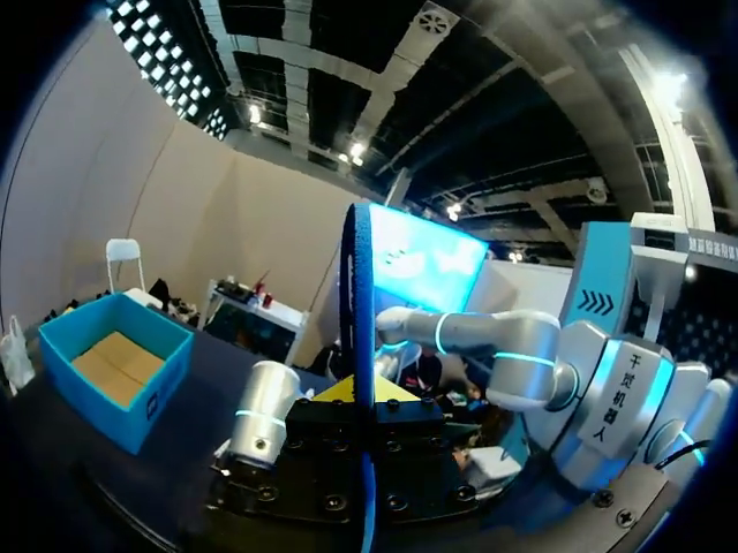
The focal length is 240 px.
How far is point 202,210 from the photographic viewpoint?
6.417 ft

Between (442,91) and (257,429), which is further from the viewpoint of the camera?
(442,91)

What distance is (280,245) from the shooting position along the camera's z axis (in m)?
2.149

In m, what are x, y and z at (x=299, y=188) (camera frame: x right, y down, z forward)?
(-0.637, -0.885, 2.124)

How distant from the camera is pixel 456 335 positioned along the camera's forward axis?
19.11 inches

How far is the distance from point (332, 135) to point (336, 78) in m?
2.485

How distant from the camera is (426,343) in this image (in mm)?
570

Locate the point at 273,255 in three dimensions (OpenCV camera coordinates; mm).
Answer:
(-863, -251, 2147)

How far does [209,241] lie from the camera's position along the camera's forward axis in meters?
2.035

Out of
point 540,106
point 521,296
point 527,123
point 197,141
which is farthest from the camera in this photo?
point 527,123

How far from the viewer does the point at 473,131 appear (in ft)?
16.575

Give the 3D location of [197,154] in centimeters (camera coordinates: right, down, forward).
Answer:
(-159.7, -120.4, 166.1)

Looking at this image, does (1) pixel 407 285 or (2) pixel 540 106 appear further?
(2) pixel 540 106

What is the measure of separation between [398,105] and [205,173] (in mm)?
5610

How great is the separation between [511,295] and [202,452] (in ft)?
10.152

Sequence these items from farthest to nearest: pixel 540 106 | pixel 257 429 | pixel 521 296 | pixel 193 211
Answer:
pixel 540 106 > pixel 521 296 > pixel 193 211 > pixel 257 429

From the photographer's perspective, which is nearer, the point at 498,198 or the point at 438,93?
the point at 438,93

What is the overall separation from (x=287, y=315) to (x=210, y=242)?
1.176 meters

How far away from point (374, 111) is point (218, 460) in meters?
7.241

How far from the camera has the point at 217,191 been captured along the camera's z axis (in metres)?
1.994

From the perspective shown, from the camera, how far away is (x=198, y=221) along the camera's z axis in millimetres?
1971

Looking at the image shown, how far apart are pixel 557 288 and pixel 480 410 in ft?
5.073

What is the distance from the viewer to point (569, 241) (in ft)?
21.102
